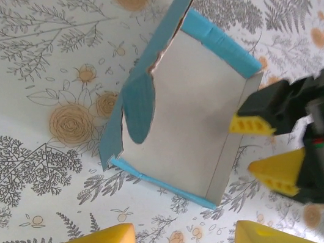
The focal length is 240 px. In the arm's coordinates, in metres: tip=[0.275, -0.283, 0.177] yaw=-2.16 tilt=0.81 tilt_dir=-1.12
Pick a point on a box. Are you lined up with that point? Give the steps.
Box: pixel (185, 116)
Where the gripper would land if lowered straight down: (108, 214)
Gap right in the picture ≈ 0.085 m
Gap up in the picture ≈ 0.112 m
Picture right, in the arm's axes = (cos(yaw), sin(yaw)) = (cos(-2.16), sin(-2.16)) = (-0.556, -0.831)
Picture up, in the arm's axes = (-sin(yaw), cos(yaw)) = (0.831, -0.556)
Move = gap right × picture right + gap up × picture up = 0.085 × (-0.556, -0.831) + 0.112 × (0.831, -0.556) = (0.046, -0.133) m
New position = tip + move = (0.275, -0.283) + (0.046, -0.133) = (0.321, -0.416) m
Distance to move = √(0.046² + (-0.133)²) = 0.141 m
Lined up (within 0.02 m)? 0.141 ≥ 0.02, so no
